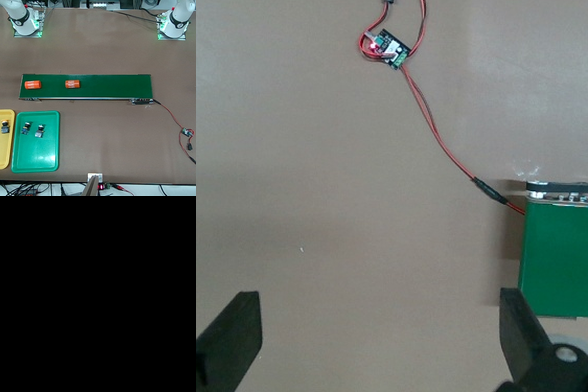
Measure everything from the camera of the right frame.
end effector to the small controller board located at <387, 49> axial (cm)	40.5
